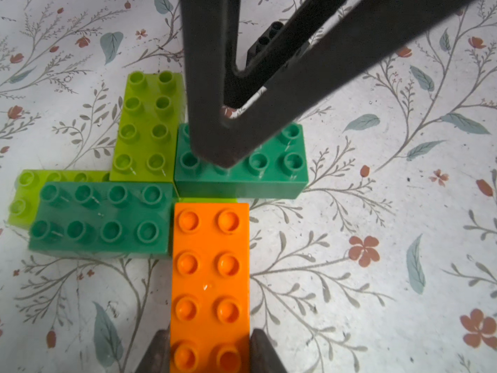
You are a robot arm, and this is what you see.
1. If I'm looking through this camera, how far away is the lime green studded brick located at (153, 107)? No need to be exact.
5 inches
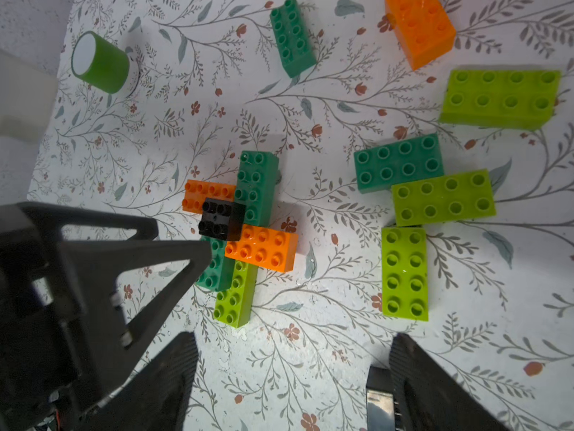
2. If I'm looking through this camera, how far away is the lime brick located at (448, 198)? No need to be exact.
7 inches
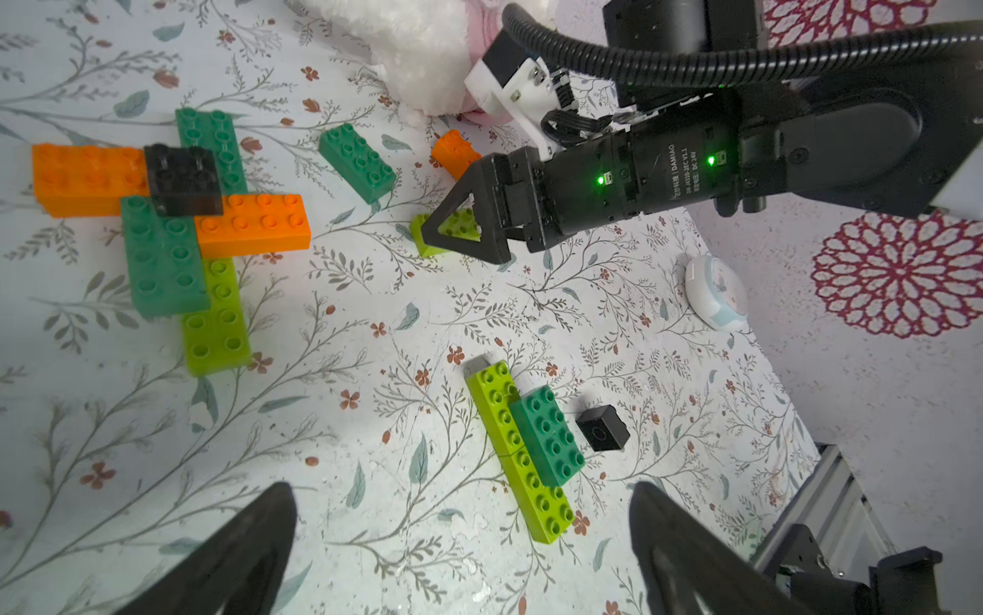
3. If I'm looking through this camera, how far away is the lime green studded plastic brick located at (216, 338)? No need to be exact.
8 inches
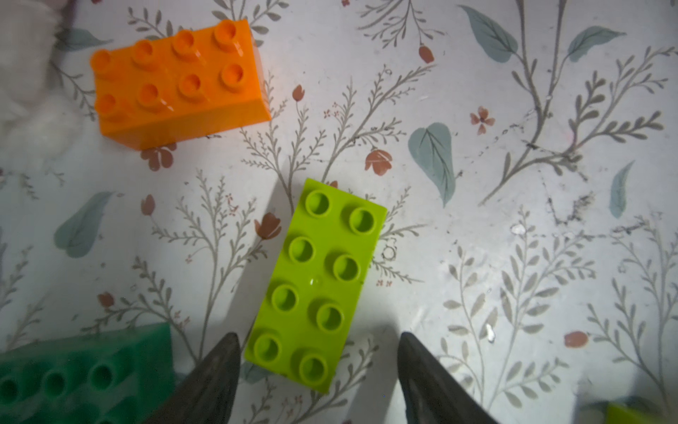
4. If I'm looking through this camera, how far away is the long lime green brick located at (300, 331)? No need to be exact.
3 inches
